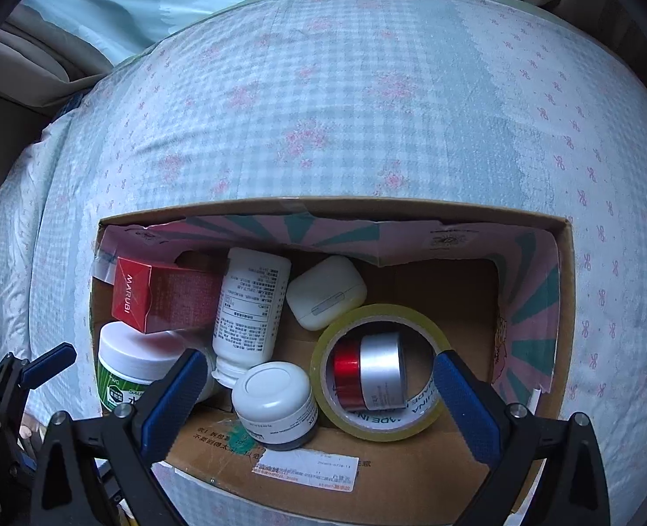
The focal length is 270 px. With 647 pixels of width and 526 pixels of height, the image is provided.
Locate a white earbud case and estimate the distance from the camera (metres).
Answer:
(327, 292), 0.189 metres

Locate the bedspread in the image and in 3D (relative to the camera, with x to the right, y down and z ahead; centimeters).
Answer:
[318, 108], at (-0.4, -14.9, 22.9)

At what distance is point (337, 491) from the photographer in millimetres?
114

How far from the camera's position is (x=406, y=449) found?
14.7cm

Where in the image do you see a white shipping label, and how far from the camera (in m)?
[305, 471], 0.130 m

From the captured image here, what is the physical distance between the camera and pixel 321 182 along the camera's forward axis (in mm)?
218

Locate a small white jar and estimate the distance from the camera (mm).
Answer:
(274, 404), 142 mm

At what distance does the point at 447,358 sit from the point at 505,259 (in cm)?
9.8

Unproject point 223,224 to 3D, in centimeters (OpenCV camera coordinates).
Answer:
(-5.9, -2.3, 15.0)

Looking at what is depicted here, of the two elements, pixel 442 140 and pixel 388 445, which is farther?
pixel 442 140

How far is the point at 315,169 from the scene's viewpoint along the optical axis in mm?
221

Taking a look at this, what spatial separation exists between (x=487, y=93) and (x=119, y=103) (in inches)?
23.52

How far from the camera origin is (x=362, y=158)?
21.3cm

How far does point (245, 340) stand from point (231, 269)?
0.050 m

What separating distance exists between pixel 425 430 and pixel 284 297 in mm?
153

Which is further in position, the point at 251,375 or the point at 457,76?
the point at 457,76

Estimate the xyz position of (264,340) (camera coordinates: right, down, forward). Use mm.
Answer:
(-42, 54, 180)

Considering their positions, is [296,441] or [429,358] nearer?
[296,441]

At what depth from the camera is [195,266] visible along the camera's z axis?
0.228 metres

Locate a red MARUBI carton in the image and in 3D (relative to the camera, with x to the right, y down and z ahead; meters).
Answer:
[160, 298], at (-0.094, 0.020, 0.135)

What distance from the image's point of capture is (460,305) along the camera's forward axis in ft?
0.581

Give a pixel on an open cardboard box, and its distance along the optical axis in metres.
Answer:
(405, 463), 0.134 metres

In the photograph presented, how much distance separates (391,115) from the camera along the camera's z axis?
0.692 feet
